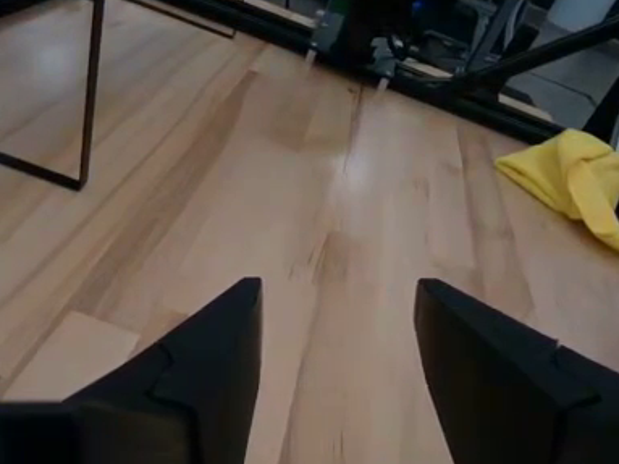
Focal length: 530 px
<question>Answer this for the image: the spot at pixel [130, 270] closer to the camera than the spot at pixel [383, 41]?</question>
<answer>Yes.</answer>
<question>Give me the depth of the spot at pixel [516, 210].</question>
<answer>585 millimeters.</answer>
<question>I need to know: is the spot at pixel [191, 307] over 670 millimeters from the camera?</question>
<answer>No.</answer>
<question>Depth to the spot at pixel [393, 191], please.</question>
<answer>526 millimeters.</answer>
<question>Which object, the spot at pixel [89, 219] or the spot at pixel [377, 60], has more distance to the camera?</question>
<answer>The spot at pixel [377, 60].</answer>
